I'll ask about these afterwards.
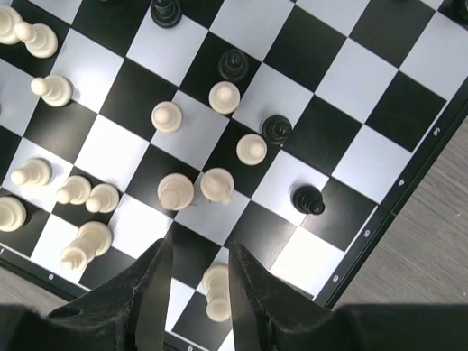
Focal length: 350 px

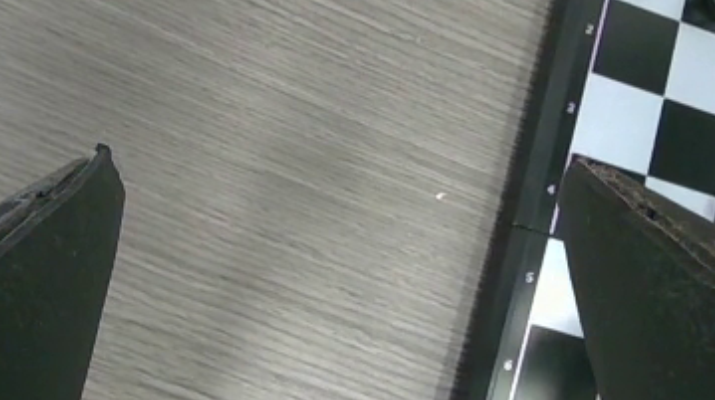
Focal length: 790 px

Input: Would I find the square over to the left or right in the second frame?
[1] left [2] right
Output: [2] right
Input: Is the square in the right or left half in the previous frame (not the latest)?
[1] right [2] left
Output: [2] left
